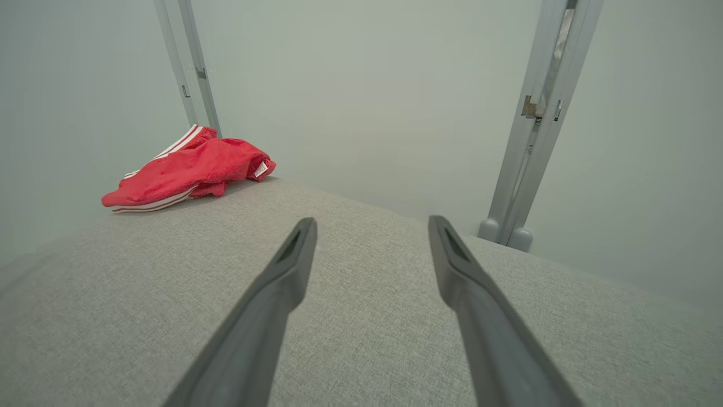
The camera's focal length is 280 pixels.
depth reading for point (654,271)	49.0 cm
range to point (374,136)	69.5 cm
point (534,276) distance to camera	29.6 cm
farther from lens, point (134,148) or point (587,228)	point (134,148)
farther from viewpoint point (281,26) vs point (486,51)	point (281,26)
